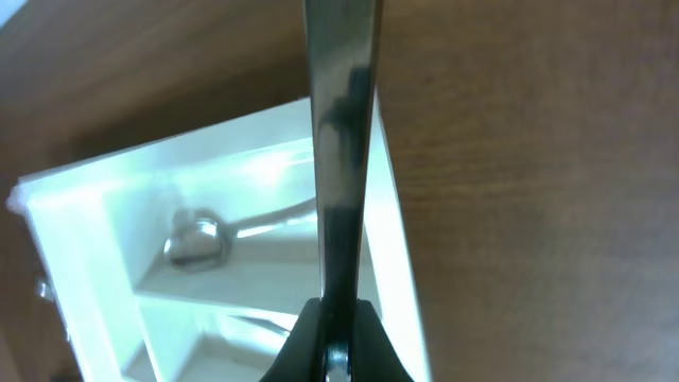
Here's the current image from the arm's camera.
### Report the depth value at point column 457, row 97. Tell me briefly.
6.9 inches from the camera.

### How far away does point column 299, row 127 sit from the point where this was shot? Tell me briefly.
6.8 inches or so.

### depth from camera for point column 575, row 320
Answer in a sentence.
It's about 6.7 inches away.

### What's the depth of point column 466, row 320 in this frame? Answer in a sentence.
I'd say 7.8 inches.

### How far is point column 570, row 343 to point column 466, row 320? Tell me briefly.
Straight line: 2.0 inches.

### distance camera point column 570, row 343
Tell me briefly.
Maybe 6.8 inches.

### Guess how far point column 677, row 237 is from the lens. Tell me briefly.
Approximately 5.6 inches.

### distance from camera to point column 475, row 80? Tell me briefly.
Depth: 6.6 inches.

